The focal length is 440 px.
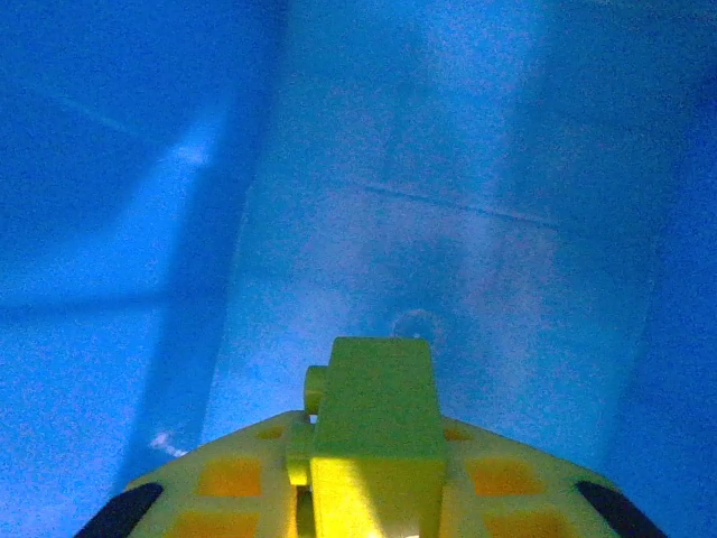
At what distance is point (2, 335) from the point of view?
69mm

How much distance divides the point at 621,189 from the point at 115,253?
0.133m

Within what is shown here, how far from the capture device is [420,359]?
7.9 cm

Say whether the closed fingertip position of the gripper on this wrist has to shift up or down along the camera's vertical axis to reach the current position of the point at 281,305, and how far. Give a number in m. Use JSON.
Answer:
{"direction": "up", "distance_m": 0.024}

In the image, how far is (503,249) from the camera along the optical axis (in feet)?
0.431

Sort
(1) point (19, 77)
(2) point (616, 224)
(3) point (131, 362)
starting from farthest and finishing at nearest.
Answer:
1. (2) point (616, 224)
2. (3) point (131, 362)
3. (1) point (19, 77)

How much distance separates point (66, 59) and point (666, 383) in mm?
149

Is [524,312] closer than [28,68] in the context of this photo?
No

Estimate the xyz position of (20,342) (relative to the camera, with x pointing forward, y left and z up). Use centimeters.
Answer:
(7.3, 5.7, -1.2)

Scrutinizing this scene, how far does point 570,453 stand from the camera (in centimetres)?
13.1

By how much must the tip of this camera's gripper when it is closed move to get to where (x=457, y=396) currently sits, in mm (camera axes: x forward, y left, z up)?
(42, -29, -3)

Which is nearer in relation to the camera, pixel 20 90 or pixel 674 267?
pixel 20 90

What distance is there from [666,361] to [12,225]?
0.147m

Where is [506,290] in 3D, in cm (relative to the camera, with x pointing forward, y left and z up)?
(13.2, -4.4, -0.5)

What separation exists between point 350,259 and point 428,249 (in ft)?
0.080

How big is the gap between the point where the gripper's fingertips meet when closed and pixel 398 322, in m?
0.049

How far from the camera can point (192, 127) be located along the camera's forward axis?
0.342ft

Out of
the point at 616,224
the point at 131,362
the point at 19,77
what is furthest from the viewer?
the point at 616,224

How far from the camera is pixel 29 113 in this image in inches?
2.57

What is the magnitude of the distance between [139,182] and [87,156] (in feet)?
0.047

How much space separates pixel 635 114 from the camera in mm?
124

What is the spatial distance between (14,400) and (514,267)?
122 millimetres

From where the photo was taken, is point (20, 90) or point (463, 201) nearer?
point (20, 90)

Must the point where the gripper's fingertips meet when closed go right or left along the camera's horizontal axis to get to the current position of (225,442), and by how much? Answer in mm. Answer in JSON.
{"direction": "left", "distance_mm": 25}

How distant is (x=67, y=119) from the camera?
0.072 meters

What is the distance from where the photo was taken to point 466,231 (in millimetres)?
133

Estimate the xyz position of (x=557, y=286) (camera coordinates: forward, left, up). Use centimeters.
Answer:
(13.0, -5.9, -0.4)
